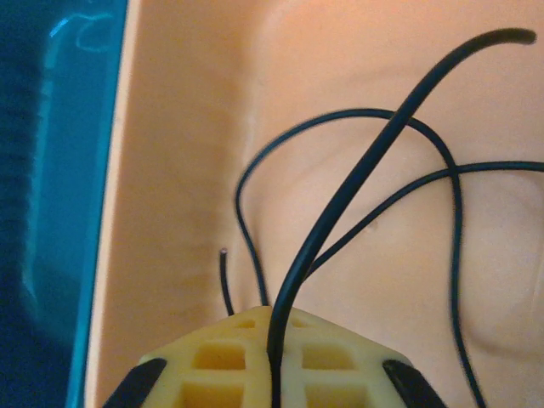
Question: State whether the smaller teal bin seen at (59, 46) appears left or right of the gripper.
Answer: left

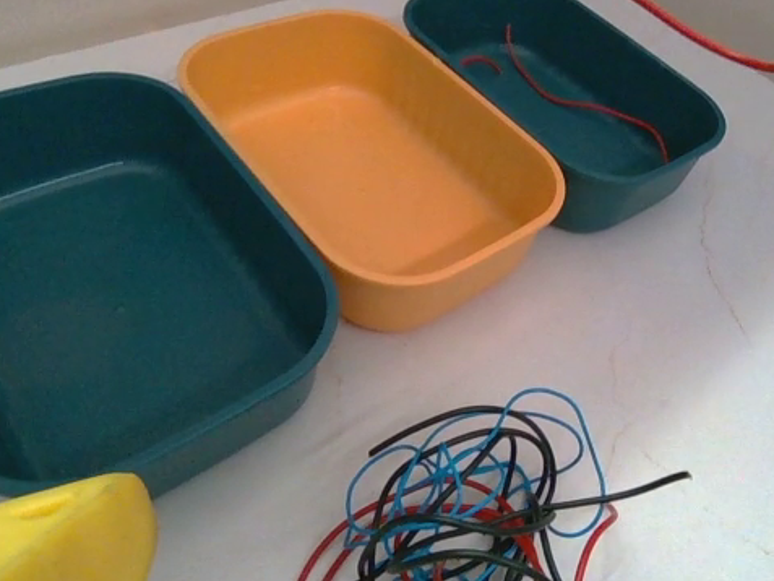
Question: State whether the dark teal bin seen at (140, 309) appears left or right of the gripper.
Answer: left

